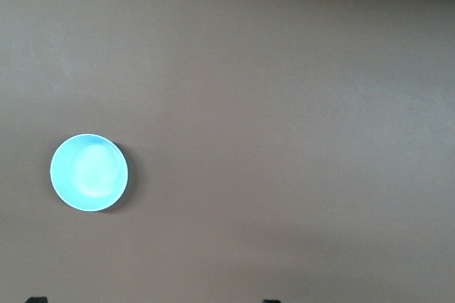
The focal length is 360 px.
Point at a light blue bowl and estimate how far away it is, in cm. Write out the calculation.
Pixel: (89, 167)
Opposite edges: (61, 144), (117, 200)
Size in the image = sqrt((117 - 61)^2 + (200 - 144)^2) = 79 px
True size ≈ 12.3 cm
Depth = focal length * true size / size in the image = 360 * 12.3 / 79 = 56.1 cm
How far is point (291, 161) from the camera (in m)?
0.589
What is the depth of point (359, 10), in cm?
55.8
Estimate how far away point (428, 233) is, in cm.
59.8
